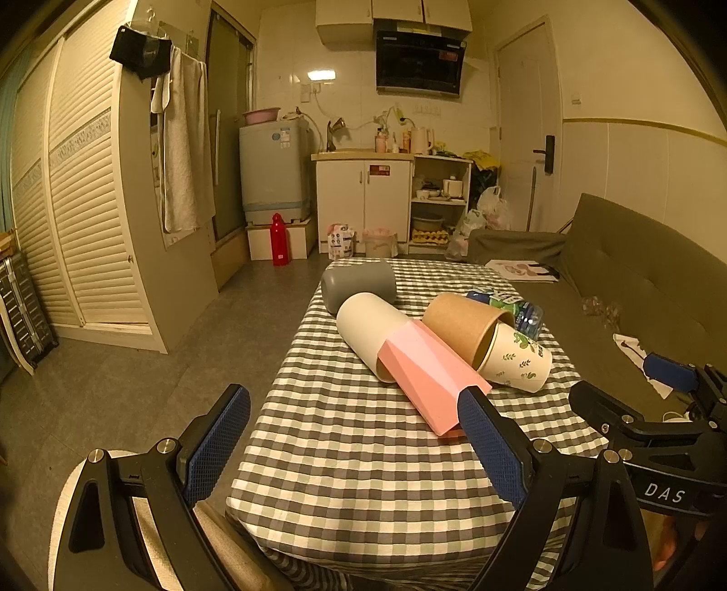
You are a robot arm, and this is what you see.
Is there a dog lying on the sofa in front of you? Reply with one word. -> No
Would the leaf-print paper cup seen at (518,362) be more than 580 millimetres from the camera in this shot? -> No.
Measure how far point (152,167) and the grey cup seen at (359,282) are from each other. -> 1170 millimetres.
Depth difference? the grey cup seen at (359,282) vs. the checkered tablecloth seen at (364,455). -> 182 millimetres.
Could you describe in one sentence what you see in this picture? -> Several cups lie on their sides on a checkered tablecloth in a small room with a sofa, a kitchen area and a louvered closet, with black gripper parts in the foreground.
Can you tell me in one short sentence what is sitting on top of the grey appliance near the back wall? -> A pink basin is sitting on top of the grey appliance.
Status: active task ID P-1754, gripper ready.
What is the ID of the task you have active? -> It's P-1754.
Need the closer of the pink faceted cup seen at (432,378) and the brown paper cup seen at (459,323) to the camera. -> The pink faceted cup.
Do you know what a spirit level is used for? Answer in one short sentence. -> A spirit level is used to check whether a surface is perfectly horizontal or vertical.
